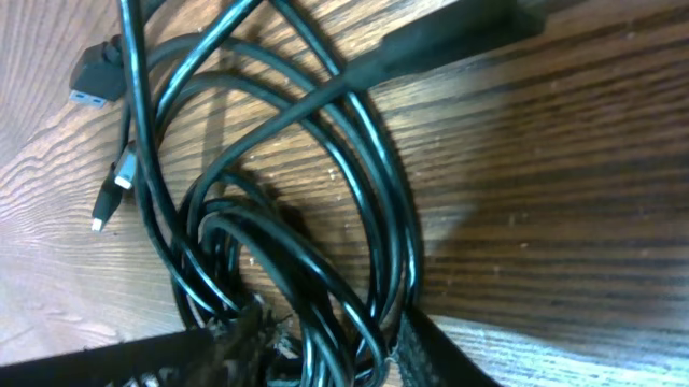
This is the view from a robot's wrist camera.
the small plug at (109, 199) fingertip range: 14 centimeters
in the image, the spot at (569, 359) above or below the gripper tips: below
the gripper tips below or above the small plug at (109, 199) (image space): below
